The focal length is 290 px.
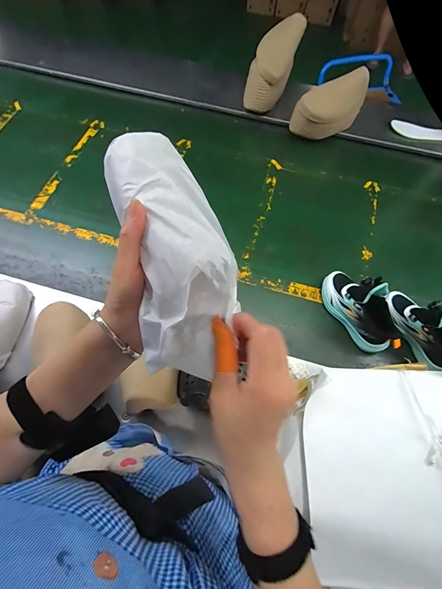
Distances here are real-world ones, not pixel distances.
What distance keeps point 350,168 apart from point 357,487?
833mm

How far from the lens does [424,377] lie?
55.2cm

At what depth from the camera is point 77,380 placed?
0.272 metres

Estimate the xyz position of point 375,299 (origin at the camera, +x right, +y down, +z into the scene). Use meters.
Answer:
(0.332, 0.011, 0.629)

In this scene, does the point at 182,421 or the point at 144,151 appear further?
the point at 182,421

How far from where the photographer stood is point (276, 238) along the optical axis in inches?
31.20

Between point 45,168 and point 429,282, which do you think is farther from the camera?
point 45,168

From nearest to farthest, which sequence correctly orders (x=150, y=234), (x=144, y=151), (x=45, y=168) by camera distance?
(x=150, y=234), (x=144, y=151), (x=45, y=168)

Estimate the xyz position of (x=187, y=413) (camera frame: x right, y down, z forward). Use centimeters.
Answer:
(-6.4, 22.4, 55.4)

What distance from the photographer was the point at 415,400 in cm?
54.2

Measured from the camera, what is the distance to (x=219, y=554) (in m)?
0.315

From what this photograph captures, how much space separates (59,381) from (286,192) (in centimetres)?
78.7

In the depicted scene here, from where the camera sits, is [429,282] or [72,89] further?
[72,89]

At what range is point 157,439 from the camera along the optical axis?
17.80 inches

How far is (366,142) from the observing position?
0.942 meters

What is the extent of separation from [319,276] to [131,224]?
1.918 feet

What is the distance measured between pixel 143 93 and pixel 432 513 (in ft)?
4.198

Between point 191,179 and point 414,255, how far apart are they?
72.5 cm

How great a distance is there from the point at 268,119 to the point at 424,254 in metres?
0.640

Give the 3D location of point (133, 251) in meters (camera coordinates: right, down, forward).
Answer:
(-0.077, -0.038, 0.260)

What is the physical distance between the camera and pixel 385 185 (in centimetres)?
87.9

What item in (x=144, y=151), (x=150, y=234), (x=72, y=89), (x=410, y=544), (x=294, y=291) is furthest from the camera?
(x=72, y=89)

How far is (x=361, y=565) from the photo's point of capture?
0.457 m
